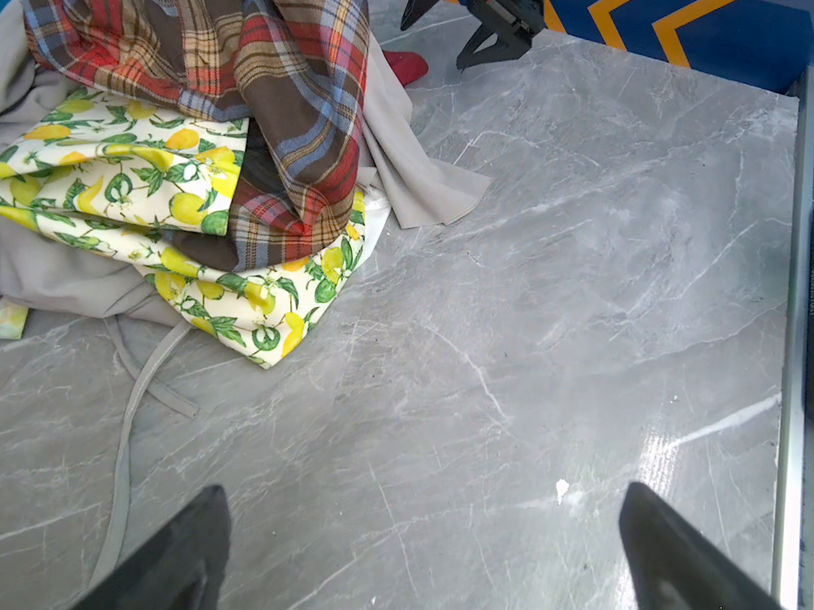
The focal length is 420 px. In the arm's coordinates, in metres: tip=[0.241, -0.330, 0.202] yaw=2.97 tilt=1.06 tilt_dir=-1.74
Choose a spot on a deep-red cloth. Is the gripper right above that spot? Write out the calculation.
Deep-red cloth: at (406, 63)
Where the gripper would land: (428, 548)
Offset right in the image: about -0.017 m
Offset up in the image: about 0.409 m
Image right, in the arm's axes = (cos(yaw), sin(yaw)) = (cos(2.97), sin(2.97)) = (-0.985, 0.171)
Image up, in the arm's axes = (-sin(yaw), cos(yaw)) = (-0.171, -0.985)
Move = offset right * image right + offset up * image up = -0.017 * (-0.985, 0.171) + 0.409 * (-0.171, -0.985) = (-0.053, -0.406) m
New position = tip + move = (0.241, -0.330) + (-0.053, -0.406) = (0.188, -0.736) m
Length of the move = sqrt((-0.053)^2 + (-0.406)^2) = 0.409 m
Lined up (within 0.02 m)? 0.409 >= 0.02, so no
